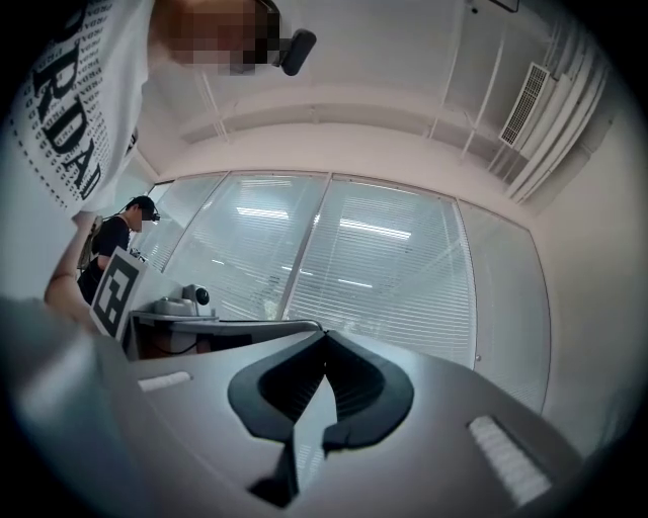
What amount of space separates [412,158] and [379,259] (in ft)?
3.47

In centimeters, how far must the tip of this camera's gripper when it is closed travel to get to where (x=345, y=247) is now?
63.3

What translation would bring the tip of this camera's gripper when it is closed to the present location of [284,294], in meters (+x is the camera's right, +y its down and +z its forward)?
(-0.169, 0.115, 0.520)

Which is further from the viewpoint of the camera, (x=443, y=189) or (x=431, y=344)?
(x=443, y=189)

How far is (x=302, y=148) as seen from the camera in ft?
3.67

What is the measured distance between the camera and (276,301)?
61.2 centimetres

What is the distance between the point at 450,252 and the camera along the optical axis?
2.386 feet

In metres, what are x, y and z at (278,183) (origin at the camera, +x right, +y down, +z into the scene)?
(-0.306, -0.478, 0.933)

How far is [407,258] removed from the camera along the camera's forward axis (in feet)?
2.32

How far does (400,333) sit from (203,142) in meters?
2.82

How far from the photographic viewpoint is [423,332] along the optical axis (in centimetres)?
55.9

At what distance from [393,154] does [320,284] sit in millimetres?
1236

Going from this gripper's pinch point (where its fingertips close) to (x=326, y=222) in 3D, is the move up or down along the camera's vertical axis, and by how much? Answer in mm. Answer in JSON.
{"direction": "up", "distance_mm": 229}

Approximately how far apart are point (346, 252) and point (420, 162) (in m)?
1.11

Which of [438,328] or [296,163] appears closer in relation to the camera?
[438,328]

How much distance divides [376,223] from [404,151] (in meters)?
0.93

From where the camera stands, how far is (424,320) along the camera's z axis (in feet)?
1.91

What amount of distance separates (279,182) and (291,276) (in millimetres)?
661

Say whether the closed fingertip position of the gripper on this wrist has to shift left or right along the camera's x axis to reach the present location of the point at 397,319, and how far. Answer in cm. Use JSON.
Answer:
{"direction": "right", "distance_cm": 31.3}

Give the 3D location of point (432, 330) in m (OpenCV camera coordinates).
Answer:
(0.483, 0.336, 0.561)

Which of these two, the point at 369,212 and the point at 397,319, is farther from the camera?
the point at 369,212

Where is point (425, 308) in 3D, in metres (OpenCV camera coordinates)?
(0.459, 0.240, 0.604)

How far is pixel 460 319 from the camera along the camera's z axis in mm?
576

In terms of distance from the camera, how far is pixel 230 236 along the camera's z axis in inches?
30.03

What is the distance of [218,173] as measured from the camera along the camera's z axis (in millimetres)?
1034
